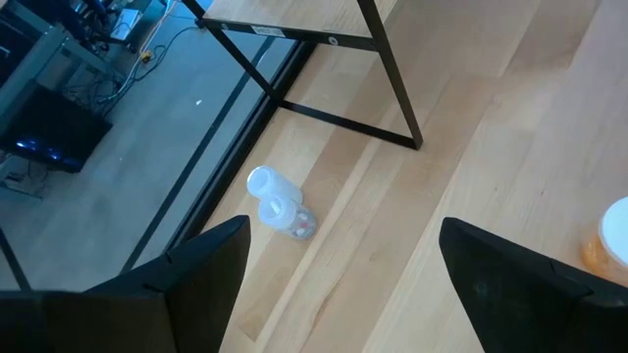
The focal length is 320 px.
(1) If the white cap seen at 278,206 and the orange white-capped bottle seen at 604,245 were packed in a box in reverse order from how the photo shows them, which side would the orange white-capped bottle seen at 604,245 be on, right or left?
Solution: Left
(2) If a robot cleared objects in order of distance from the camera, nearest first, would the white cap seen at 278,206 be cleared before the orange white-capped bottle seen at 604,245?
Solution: No
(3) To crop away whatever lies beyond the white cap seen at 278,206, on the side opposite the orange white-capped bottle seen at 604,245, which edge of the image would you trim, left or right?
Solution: Left
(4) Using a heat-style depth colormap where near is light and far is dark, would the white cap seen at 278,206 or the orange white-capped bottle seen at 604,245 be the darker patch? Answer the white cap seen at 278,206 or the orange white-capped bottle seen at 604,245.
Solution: The white cap
